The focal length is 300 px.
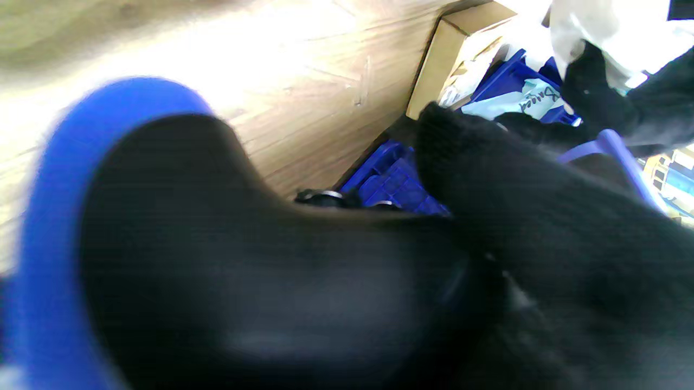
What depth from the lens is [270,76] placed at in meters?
0.178

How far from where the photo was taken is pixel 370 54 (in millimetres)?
231

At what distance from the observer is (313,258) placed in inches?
2.11

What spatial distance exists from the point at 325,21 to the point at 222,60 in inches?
2.66

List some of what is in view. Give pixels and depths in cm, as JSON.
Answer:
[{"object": "blurred scanner", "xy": [135, 244], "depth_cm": 5.0}]

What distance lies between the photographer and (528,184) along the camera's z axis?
58 mm

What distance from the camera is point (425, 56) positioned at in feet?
0.952

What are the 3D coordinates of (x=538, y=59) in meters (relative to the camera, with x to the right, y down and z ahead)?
(0.292, -0.206, 0.459)

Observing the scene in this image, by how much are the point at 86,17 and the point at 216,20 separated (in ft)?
0.157

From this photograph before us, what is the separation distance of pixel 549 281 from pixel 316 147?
231 millimetres

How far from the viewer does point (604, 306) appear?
0.159 ft

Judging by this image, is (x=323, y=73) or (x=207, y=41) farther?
(x=323, y=73)

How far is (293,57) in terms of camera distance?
180mm

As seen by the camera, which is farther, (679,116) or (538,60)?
(538,60)

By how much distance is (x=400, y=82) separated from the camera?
0.293 m

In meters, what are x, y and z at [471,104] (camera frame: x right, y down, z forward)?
(0.179, -0.131, 0.444)

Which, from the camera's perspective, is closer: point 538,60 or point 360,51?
point 360,51
